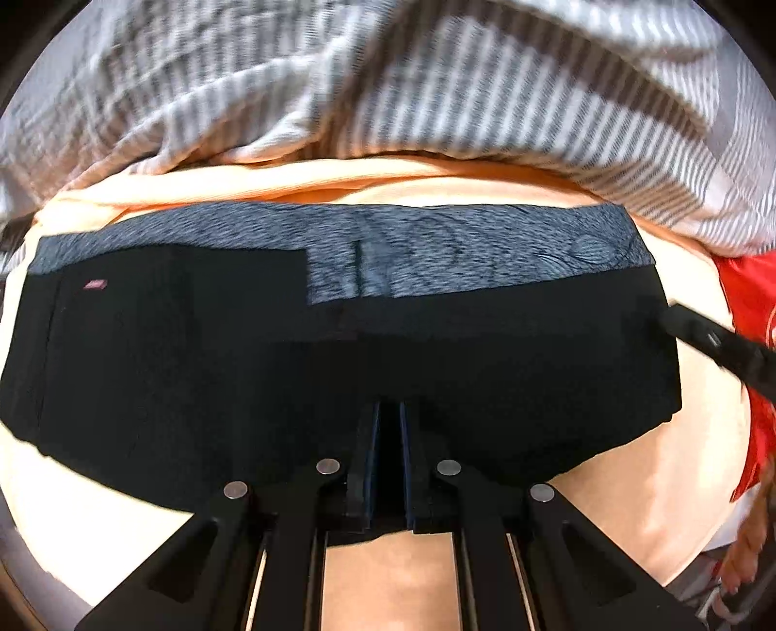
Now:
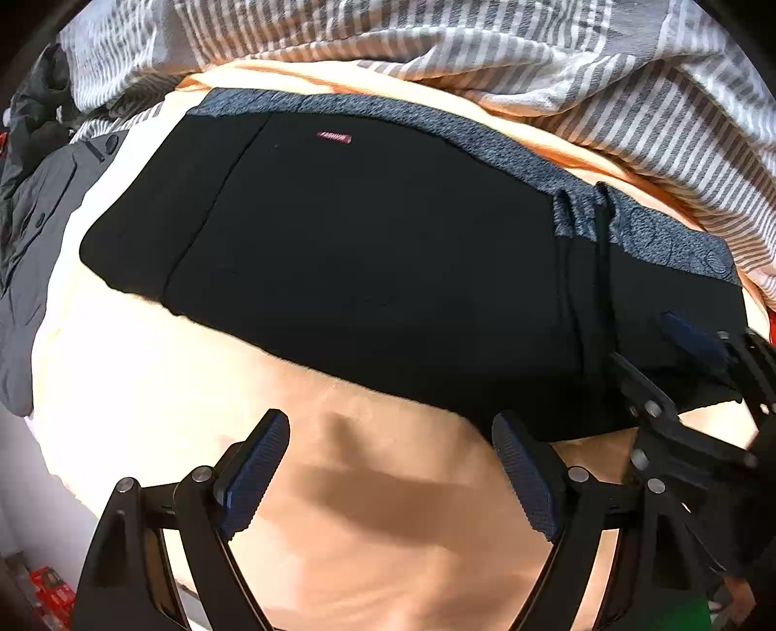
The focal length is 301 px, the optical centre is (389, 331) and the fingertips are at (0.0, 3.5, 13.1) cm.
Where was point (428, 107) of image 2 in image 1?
[158, 215]
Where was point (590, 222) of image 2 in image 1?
[345, 271]
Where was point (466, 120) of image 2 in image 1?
[196, 207]
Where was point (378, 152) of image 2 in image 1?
[125, 284]
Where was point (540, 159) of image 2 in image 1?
[289, 210]
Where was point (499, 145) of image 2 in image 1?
[232, 221]
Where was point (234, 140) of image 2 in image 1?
[48, 303]
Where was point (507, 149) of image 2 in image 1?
[241, 220]
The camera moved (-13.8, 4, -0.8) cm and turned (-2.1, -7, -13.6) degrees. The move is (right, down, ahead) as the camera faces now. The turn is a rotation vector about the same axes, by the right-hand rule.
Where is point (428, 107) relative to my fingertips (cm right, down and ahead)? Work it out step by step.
Same point in image 1: (158, 215)
Lens distortion: too large to triangulate
Estimated depth: about 16.5 cm
Right of the camera: about 2.7 cm
Down from the camera: about -15.5 cm
Offset = (right, down, depth) - fingertips = (2.7, -15.5, 16.5) - (0.0, 3.5, 13.1) = (2.7, -19.0, 3.4) cm
Between the fingers? no
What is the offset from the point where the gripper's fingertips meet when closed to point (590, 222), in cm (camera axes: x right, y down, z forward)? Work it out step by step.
Same point in image 1: (345, 271)
Lens distortion: too large to triangulate
Estimated depth: about 16.9 cm
Right of the camera: about 14.3 cm
Down from the camera: about -7.8 cm
Offset = (right, down, depth) - fingertips = (14.3, -7.8, 16.9) - (0.0, 3.5, 13.1) = (14.3, -11.3, 3.8) cm
Between the fingers? no
